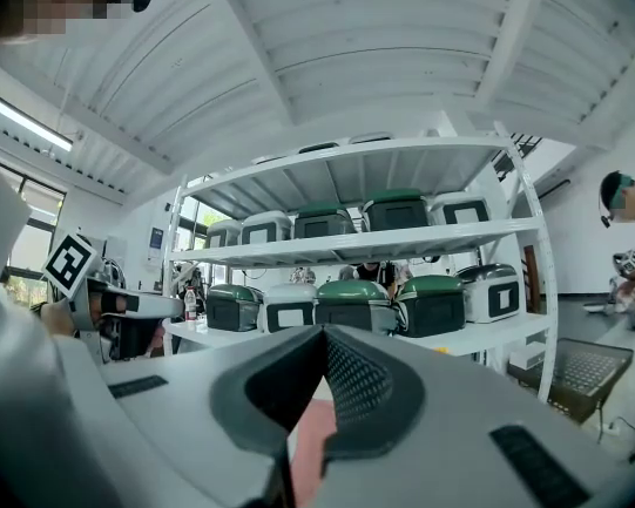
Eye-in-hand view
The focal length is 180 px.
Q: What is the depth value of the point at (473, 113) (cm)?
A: 98.2 centimeters.
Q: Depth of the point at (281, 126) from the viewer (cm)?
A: 151.0 centimeters.
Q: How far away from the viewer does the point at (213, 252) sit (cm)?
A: 80.9 centimeters.
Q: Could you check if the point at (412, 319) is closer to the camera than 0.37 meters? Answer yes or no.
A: No.
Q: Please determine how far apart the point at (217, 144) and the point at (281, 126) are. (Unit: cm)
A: 87.4 centimeters.
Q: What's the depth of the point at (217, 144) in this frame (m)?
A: 1.760 meters.
